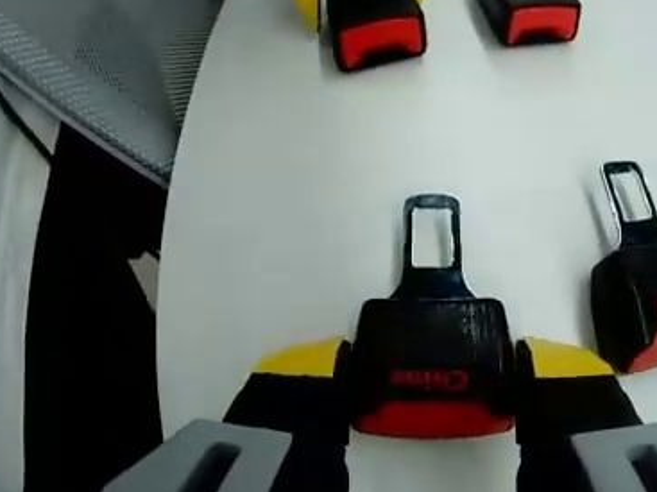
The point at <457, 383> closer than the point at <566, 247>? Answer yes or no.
yes

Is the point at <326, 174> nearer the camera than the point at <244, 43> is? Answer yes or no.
yes

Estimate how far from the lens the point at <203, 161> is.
189 mm

